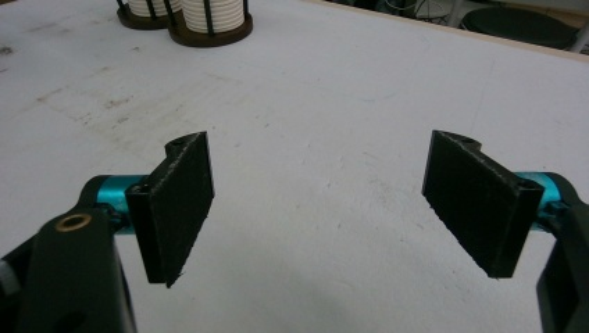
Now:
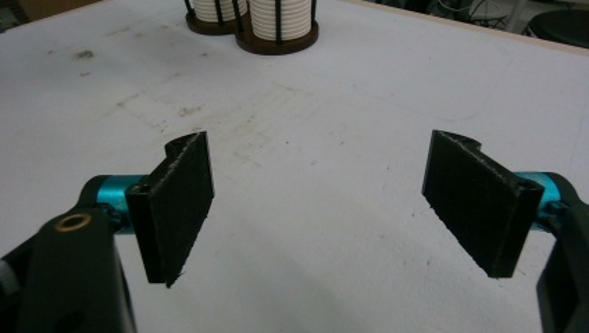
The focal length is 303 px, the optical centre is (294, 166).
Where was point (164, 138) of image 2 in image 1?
[87, 130]
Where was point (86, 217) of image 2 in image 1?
on the gripper
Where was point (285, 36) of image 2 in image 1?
[218, 28]
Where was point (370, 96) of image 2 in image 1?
[297, 82]
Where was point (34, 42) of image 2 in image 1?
out of view
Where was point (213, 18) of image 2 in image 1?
[146, 13]
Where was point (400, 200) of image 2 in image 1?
[318, 173]
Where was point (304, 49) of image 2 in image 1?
[239, 41]
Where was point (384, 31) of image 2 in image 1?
[316, 22]
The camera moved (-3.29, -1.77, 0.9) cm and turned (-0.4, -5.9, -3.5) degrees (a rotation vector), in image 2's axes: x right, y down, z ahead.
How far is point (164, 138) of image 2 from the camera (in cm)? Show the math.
Same point in image 1: (87, 130)
Lens distortion: small
Corrected for the turn = (87, 130) rotated by (0.4, 5.9, 3.5) degrees = (132, 119)
Shift in x = 132 - 164 = -32 px
Pixels from centre = 132 - 294 = -162 px
Depth = (focal length * move right - pixels from centre * move ahead) / shift = (303 * (-3.29) - (-162) * 0.9) / (-32) = (-996.87 - (-145.8)) / (-32) = -851.07 / (-32) = 26.6 cm
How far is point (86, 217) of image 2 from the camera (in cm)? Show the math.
Same point in image 1: it moves with the camera, so can't triangulate
Depth by eye ~ 6.8 cm
